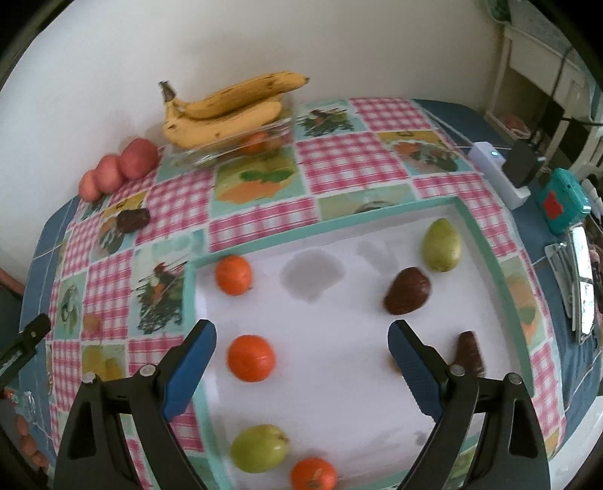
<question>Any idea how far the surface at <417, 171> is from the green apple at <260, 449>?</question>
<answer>Between the surface at <417, 171> and the green apple at <260, 449>, the distance is 329 millimeters.</answer>
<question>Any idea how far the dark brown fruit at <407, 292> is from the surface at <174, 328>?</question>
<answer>Between the dark brown fruit at <407, 292> and the surface at <174, 328>, the distance is 225 millimeters.</answer>
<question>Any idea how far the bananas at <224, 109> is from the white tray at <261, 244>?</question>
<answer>Between the bananas at <224, 109> and the white tray at <261, 244>, the distance is 216 millimeters.</answer>
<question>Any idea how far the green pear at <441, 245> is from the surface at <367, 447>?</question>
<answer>Between the green pear at <441, 245> and the surface at <367, 447>, the distance is 187 millimeters.</answer>
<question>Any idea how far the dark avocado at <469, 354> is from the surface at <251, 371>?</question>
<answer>Between the dark avocado at <469, 354> and the surface at <251, 371>, the distance is 177 millimeters.</answer>
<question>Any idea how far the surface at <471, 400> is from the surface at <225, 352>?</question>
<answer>Between the surface at <471, 400> and the surface at <225, 352>, the distance is 194 millimeters.</answer>
